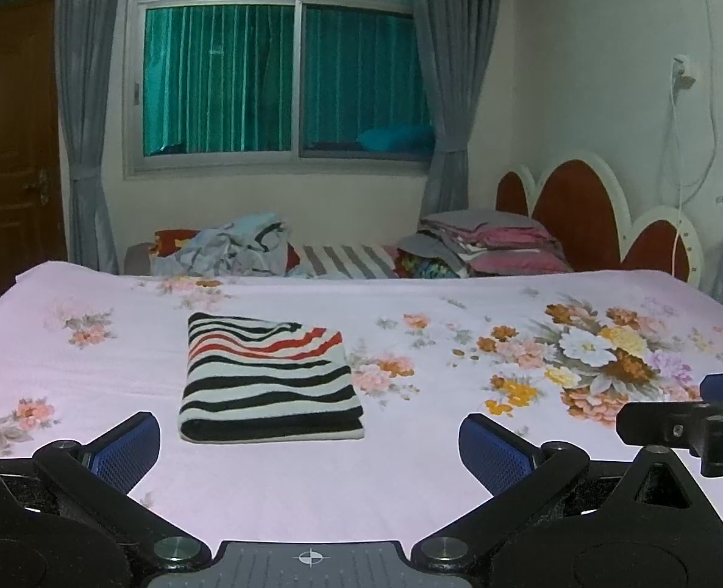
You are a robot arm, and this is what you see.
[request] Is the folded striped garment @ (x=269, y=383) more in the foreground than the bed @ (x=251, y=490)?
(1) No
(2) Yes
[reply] (1) No
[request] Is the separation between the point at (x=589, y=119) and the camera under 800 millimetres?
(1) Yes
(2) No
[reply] (2) No
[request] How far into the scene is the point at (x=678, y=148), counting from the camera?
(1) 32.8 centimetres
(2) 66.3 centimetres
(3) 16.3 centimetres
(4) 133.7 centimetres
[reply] (4) 133.7 centimetres
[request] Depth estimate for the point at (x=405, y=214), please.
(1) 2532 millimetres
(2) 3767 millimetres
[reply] (1) 2532 millimetres
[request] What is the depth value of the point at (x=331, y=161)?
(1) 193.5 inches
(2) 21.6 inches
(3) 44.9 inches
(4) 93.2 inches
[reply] (4) 93.2 inches
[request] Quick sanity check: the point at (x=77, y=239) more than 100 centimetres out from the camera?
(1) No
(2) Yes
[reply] (2) Yes
